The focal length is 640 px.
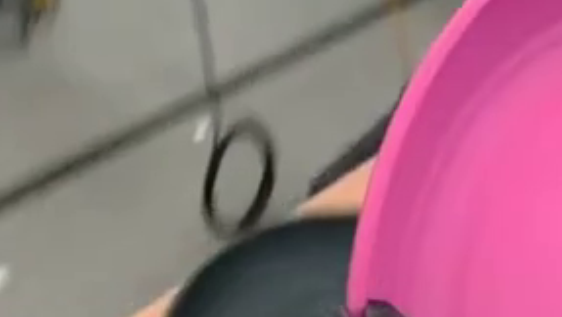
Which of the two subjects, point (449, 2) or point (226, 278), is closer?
point (226, 278)

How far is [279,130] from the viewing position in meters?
1.982

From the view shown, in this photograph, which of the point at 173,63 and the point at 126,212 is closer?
the point at 126,212

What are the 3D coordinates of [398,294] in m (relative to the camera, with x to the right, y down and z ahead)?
(0.022, 0.026, 0.118)

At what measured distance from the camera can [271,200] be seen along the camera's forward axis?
175.3 centimetres

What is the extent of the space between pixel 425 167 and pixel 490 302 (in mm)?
31

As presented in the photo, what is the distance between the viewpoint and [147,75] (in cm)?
216.7

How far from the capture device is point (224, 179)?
5.940ft

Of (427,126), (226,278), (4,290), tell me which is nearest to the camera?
(427,126)

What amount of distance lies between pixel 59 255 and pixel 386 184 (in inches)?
63.96

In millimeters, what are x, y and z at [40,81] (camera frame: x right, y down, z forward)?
(-785, -247, 2122)

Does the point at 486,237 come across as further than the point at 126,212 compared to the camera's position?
No

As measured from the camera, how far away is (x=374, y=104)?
209.5 centimetres

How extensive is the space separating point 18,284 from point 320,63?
1.226 metres

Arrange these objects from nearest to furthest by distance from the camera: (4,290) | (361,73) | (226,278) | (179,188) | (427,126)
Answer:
(427,126) → (226,278) → (4,290) → (179,188) → (361,73)

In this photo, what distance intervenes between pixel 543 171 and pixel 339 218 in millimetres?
177

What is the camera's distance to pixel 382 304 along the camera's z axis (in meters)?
0.097

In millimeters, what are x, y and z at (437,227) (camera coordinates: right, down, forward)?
(32, 14, 127)

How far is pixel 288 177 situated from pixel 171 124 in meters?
0.420

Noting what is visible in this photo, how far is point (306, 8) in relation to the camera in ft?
8.152

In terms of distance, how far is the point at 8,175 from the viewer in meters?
1.813

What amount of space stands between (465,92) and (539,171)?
2.5 centimetres

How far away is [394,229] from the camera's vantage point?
11.9 centimetres
